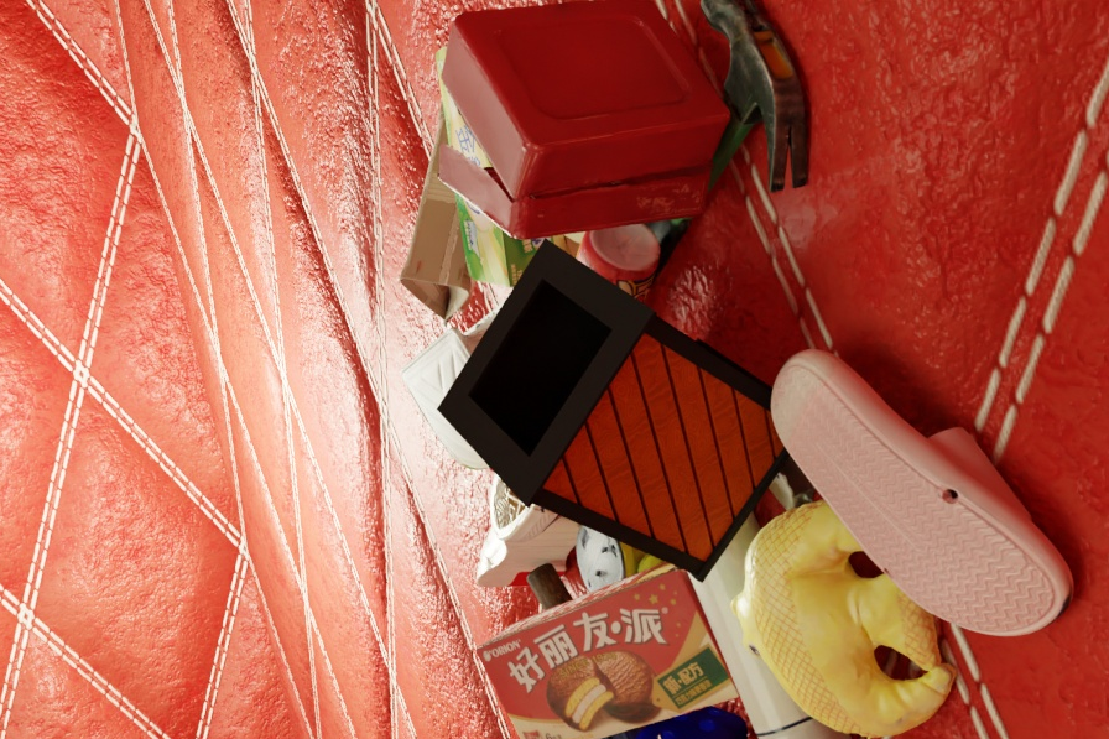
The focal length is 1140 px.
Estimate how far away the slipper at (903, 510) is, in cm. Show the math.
Opposite edges: (805, 350), (1028, 634)
Real span parallel to the image plane ~ 21.8 cm
Span in pixels = sqrt((1028 - 805)**2 + (634 - 350)**2) = 361 px
Distance from the camera = focal length * real span / span in pixels = 1140 * 21.8 / 361 = 68.8 cm
